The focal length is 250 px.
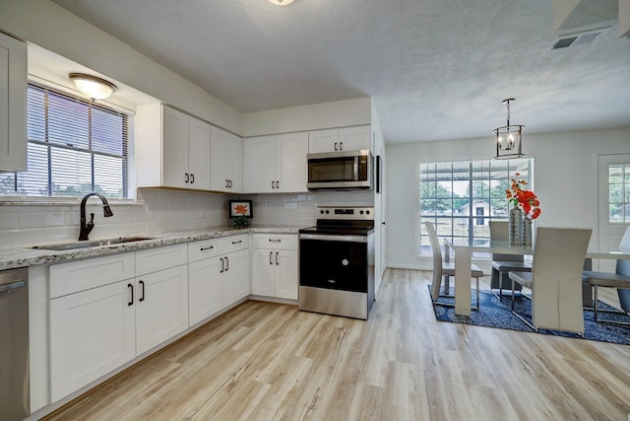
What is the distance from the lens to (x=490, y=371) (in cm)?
186

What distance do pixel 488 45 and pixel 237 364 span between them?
10.4ft

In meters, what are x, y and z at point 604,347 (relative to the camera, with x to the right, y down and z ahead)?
(2.49, 1.17, 2.18)

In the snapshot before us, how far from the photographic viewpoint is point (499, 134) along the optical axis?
303 cm

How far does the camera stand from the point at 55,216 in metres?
1.83

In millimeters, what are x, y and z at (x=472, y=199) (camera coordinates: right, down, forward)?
(2990, -205, 4809)

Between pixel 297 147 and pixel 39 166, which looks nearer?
pixel 39 166

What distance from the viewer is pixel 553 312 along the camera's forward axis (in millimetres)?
2395

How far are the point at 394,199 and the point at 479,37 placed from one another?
3431 mm

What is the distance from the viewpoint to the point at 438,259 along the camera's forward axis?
314 centimetres

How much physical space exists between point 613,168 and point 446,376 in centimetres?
496

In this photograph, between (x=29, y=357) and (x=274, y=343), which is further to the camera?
(x=274, y=343)

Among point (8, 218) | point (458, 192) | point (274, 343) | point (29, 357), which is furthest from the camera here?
point (458, 192)

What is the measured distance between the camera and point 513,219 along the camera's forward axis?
113 inches

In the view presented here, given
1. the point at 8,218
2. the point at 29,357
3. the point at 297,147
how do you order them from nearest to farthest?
the point at 29,357
the point at 8,218
the point at 297,147

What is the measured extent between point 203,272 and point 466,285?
277cm

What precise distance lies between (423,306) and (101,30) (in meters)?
4.02

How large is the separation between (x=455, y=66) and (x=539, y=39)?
0.59 meters

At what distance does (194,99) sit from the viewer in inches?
108

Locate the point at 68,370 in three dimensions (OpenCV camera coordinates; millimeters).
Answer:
(-1403, 908, 1446)

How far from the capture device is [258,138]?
3547 millimetres

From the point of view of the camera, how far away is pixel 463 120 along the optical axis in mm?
3781
